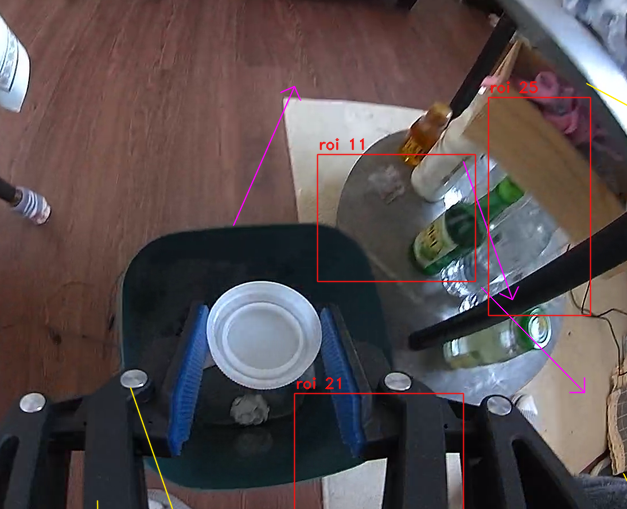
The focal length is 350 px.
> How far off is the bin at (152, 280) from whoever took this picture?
32.4 cm.
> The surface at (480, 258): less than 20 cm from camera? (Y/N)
N.
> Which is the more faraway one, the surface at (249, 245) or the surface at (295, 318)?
The surface at (249, 245).
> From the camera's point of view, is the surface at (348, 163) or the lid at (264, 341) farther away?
The surface at (348, 163).
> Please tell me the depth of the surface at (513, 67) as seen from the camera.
27.6 cm.
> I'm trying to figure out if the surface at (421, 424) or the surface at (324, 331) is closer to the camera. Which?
The surface at (421, 424).
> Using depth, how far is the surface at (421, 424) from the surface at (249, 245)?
29.4 cm.
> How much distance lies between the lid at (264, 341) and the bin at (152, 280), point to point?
24.2 cm.
